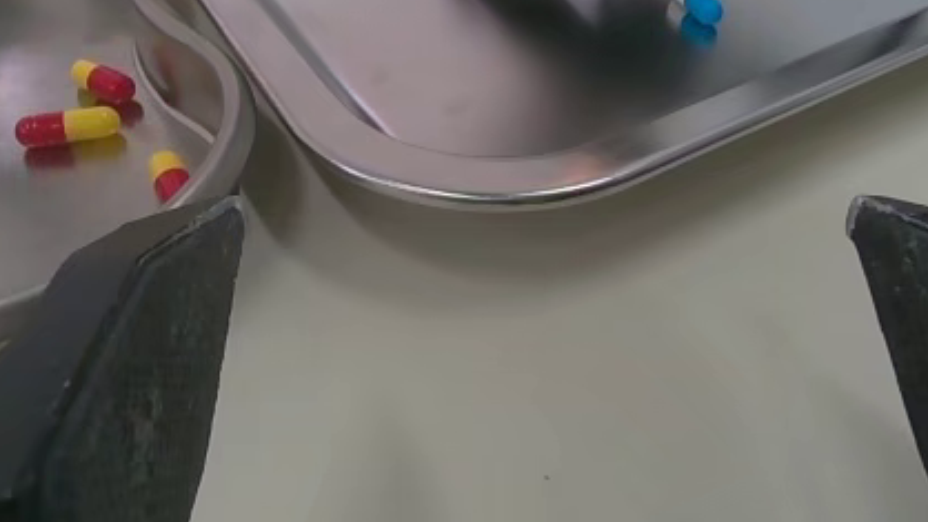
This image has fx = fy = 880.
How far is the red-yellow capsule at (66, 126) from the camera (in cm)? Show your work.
Actual size ≈ 2.2 cm
Edges: (16, 134), (119, 119)
Size in the image = sqrt((119 - 16)^2 + (134 - 119)^2) = 104 px
Depth = focal length * actual size / size in the image = 880 * 2.2 / 104 = 18.6 cm
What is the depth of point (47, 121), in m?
0.196
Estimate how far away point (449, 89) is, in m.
0.217
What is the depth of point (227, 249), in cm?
9.8
